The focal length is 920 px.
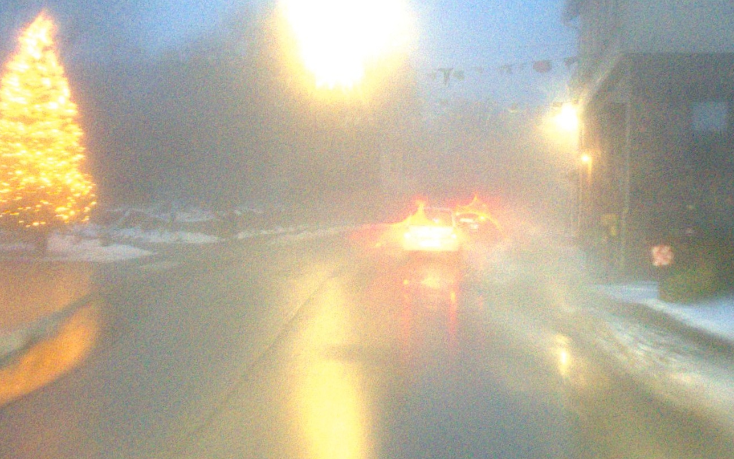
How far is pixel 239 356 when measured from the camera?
29.6 feet

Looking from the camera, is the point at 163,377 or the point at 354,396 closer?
the point at 354,396

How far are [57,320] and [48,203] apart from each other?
11.4m

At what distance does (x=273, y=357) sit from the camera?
892 cm

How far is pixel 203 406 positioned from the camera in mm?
6843

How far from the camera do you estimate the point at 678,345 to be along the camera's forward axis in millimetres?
9341

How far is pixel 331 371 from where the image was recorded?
325 inches

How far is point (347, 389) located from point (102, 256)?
52.9 ft

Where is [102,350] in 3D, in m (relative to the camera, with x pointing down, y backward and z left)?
(1.09, -8.81, 2.49)

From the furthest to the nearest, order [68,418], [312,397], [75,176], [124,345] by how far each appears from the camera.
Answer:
[75,176] > [124,345] > [312,397] > [68,418]

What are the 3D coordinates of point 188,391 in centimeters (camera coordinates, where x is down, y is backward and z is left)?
(119, -724, 139)

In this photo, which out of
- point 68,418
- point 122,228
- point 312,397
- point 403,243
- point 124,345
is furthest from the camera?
point 122,228

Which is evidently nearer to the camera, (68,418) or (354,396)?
(68,418)

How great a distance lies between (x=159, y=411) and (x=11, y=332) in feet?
11.9

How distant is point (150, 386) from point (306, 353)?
216 cm

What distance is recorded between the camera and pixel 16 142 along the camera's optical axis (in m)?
21.8

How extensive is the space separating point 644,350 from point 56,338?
21.0 feet

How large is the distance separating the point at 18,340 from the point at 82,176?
13.2 meters

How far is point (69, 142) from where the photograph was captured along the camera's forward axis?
73.5 ft

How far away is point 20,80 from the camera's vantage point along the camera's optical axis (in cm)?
2227

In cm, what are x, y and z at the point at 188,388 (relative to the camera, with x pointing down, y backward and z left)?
(118, -731, 139)

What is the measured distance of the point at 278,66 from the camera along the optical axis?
25369mm

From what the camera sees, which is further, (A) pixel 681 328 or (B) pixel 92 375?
(A) pixel 681 328
